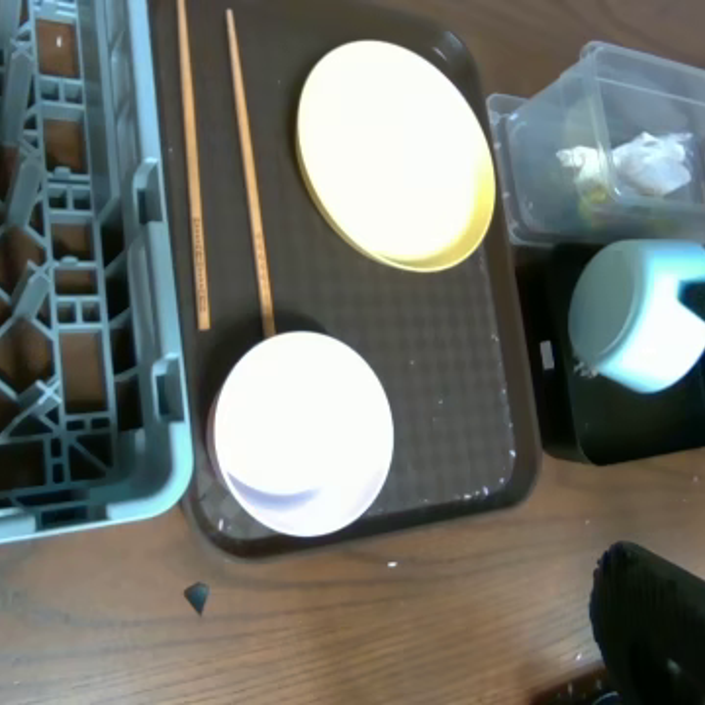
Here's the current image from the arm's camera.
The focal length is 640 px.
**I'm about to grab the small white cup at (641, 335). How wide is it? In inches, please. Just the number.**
3.6

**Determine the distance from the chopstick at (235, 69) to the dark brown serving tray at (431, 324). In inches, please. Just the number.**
9.3

